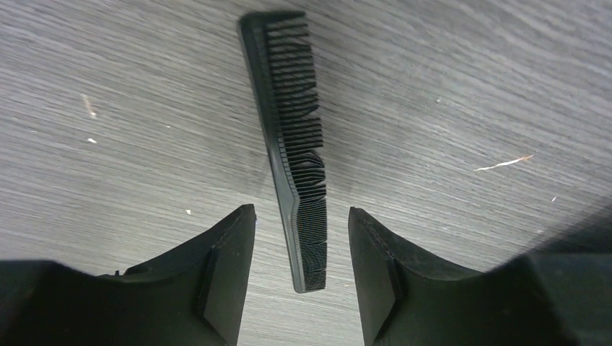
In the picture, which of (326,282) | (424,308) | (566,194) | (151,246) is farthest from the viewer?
(326,282)

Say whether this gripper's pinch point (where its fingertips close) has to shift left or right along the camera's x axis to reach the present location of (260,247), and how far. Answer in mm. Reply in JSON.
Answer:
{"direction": "left", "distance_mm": 24}

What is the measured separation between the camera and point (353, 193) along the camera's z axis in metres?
0.16

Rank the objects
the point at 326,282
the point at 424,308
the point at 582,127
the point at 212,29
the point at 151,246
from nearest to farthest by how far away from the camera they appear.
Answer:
the point at 424,308 → the point at 212,29 → the point at 582,127 → the point at 151,246 → the point at 326,282

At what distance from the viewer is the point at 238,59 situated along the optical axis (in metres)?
0.12

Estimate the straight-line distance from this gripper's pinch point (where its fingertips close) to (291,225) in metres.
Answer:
0.02

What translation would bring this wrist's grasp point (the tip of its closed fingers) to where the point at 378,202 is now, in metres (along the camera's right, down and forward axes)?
(0.041, -0.003, 0.013)

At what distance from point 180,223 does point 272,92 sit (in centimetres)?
9.5

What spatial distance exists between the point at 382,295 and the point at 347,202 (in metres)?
0.08

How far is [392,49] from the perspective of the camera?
0.12m

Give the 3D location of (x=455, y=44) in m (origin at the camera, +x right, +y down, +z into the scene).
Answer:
(0.055, -0.048, 0.114)

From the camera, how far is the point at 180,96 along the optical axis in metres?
0.13

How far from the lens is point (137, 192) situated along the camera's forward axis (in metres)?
0.16

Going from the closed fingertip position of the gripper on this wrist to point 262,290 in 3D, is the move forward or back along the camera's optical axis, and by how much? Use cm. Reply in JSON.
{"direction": "forward", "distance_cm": 6.3}

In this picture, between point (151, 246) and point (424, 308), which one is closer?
point (424, 308)

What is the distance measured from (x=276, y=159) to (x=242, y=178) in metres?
0.02

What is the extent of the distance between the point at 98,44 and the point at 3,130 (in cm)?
6.8

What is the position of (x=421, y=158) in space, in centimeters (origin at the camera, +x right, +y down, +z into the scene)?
(5.4, -0.7, 14.5)

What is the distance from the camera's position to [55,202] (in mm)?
163

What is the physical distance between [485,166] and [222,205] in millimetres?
132

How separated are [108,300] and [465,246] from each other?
18.8cm

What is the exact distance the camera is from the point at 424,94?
12.6cm

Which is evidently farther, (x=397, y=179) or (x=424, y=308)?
(x=397, y=179)

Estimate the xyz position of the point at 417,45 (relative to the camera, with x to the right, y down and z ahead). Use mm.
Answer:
(41, -48, 115)

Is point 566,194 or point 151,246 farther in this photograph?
point 151,246

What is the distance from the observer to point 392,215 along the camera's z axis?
6.62 inches

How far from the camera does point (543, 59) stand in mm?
117
